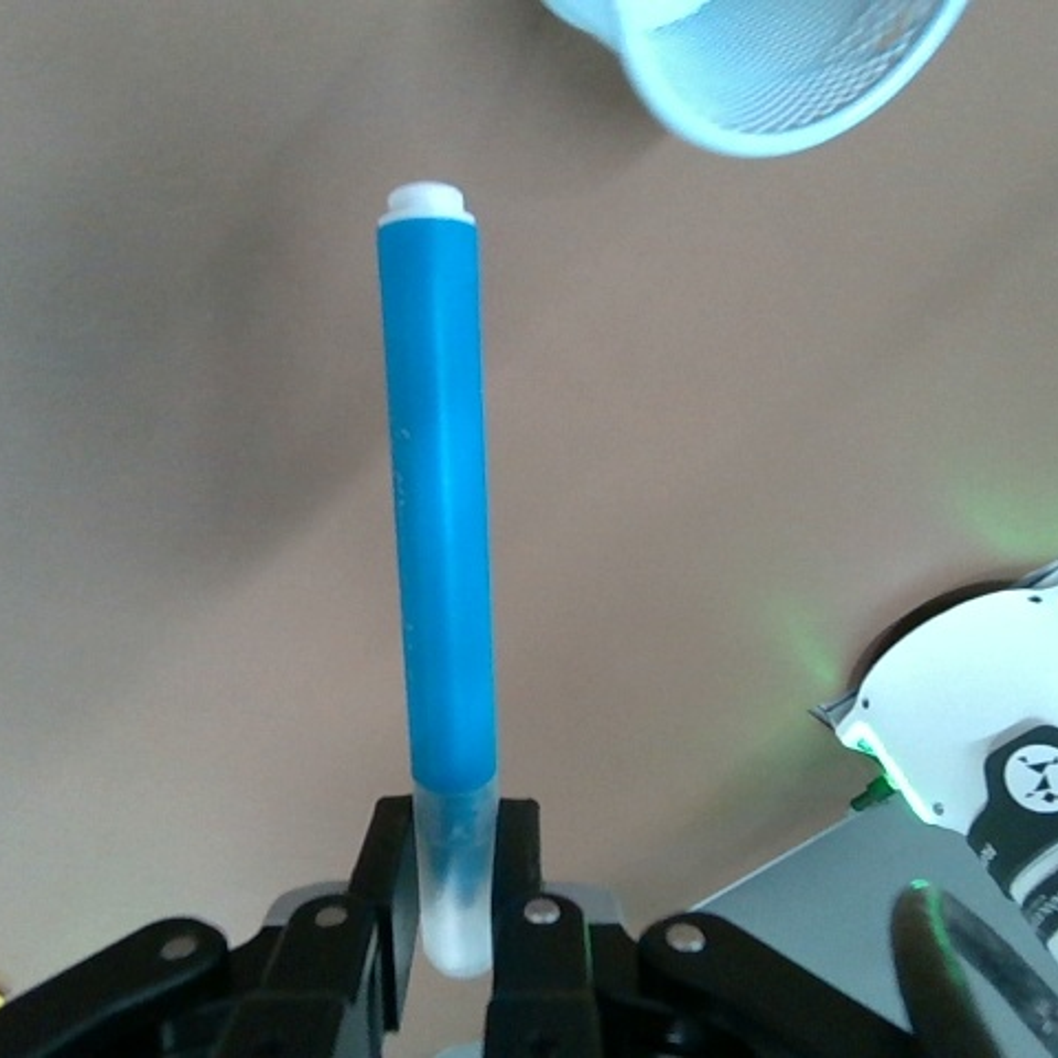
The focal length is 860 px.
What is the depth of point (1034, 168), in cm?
34.0
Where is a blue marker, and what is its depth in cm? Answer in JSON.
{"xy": [426, 230], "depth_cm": 12.0}
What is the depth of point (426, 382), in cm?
12.4
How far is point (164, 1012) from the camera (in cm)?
10.1
